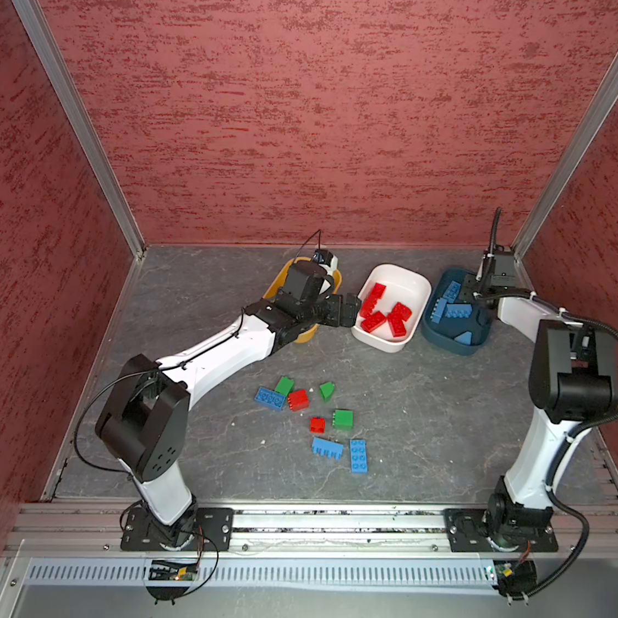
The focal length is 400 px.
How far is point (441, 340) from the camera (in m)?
0.973
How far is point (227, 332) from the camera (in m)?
0.578
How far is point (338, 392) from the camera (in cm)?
94.2
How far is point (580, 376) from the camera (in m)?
0.542
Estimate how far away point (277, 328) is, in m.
0.616
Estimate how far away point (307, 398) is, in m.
0.932
